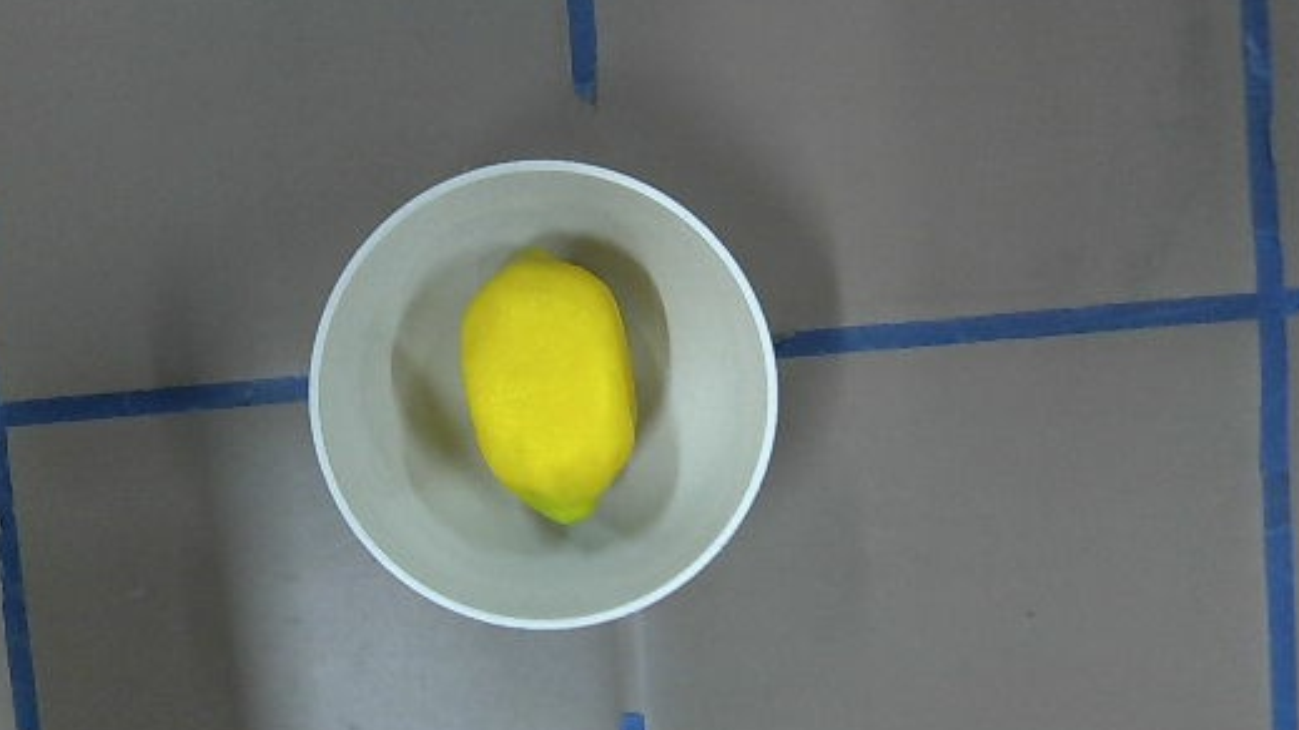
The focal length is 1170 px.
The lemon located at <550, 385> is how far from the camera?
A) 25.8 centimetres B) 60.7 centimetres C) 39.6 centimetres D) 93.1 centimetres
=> C
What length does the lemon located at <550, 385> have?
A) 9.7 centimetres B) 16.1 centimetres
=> A
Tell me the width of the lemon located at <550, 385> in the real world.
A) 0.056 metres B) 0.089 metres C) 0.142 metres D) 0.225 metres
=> A
